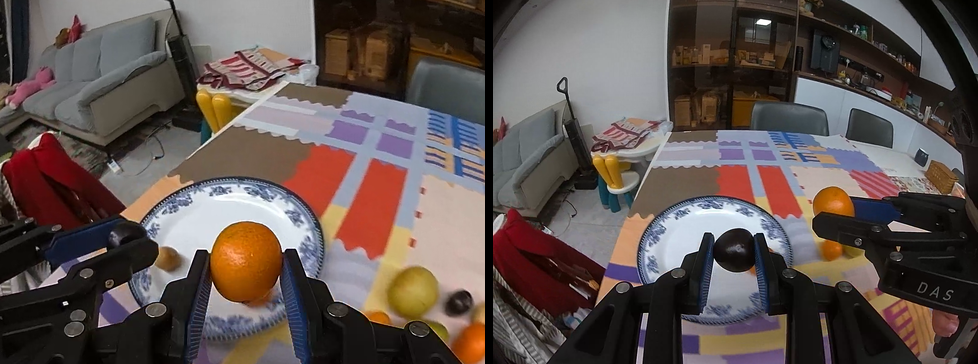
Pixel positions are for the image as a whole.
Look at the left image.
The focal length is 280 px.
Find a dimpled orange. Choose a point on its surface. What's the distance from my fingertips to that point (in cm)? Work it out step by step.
Where the fingertips would meet: at (248, 260), depth: about 12.9 cm
Dimpled orange: at (246, 267), depth: about 9.9 cm
Ahead = object depth - fingertip depth = 9.9 - 12.9 = -3.0 cm
Right of the fingertips: about -0.1 cm
Down from the fingertips: about -0.6 cm
Total distance = sqrt(ahead^2 + right^2 + down^2) = sqrt((-3.0)^2 + (-0.1)^2 + (-0.6)^2) = 3.1 cm
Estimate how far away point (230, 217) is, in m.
0.335
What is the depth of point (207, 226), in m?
0.327
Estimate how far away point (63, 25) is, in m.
2.668
